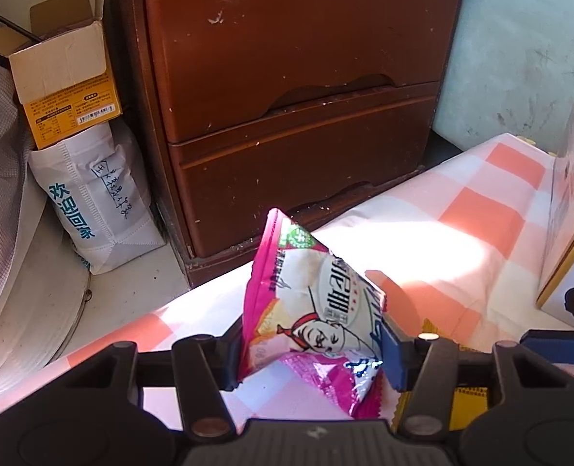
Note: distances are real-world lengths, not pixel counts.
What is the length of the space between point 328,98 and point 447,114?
9.98 inches

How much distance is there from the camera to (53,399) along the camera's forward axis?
61 mm

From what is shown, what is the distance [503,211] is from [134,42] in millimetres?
352

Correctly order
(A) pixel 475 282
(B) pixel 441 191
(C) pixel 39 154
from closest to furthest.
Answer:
(A) pixel 475 282
(B) pixel 441 191
(C) pixel 39 154

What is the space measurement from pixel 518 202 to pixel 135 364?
0.274 metres

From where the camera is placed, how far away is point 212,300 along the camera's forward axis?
0.589ft

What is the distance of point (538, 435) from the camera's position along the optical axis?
47mm

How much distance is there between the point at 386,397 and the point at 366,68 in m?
0.406

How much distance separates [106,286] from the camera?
22.25 inches

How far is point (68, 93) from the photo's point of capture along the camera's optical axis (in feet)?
1.206

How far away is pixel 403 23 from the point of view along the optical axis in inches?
15.46

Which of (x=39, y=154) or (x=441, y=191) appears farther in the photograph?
(x=39, y=154)

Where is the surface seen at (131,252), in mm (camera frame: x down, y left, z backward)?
(32, 263, -569)

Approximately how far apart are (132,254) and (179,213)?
19.9cm

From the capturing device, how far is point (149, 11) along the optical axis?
258 mm

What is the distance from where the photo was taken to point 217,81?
33.9 cm

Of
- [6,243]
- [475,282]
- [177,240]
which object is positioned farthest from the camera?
[177,240]

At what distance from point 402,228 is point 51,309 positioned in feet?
1.705

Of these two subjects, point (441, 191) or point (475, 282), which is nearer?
point (475, 282)

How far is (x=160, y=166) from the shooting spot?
39.9 cm

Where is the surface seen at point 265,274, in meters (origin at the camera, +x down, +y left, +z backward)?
(0.014, 0.007, -0.118)

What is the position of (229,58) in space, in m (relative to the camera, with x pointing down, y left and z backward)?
(-0.173, 0.060, -0.327)
